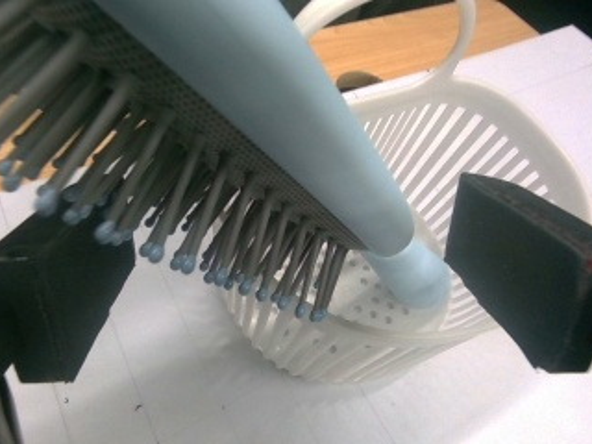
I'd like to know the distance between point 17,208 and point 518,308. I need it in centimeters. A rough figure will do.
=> 23 cm
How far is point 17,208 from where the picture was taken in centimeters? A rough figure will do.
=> 20 cm
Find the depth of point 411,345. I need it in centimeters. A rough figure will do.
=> 12 cm
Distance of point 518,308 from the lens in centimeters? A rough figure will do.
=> 8 cm
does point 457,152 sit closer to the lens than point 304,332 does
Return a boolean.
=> false
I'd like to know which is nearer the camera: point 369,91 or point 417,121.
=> point 417,121
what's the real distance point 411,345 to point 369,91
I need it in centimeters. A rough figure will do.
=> 24 cm
